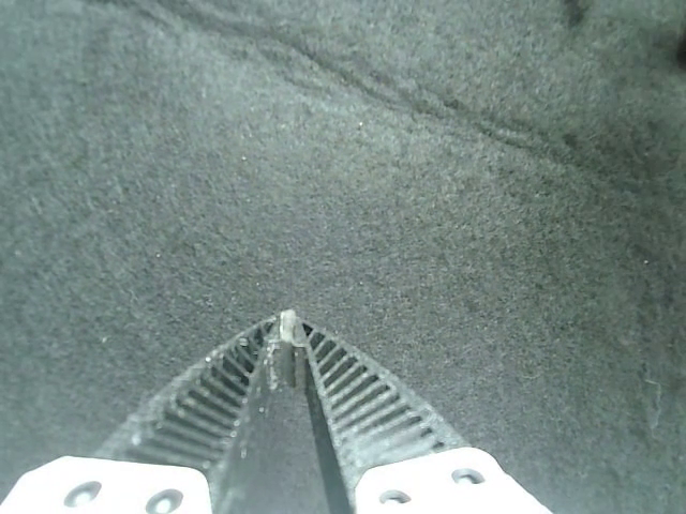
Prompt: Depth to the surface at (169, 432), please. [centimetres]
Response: About 8.6cm.

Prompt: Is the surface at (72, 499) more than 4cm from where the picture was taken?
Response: yes

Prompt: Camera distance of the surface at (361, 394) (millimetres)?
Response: It's roughly 98mm from the lens.

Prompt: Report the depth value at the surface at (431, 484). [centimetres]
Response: Somewhere near 7.5cm.

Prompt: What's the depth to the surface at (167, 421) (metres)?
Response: Estimated at 0.087m.

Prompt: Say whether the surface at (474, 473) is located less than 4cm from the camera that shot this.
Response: no

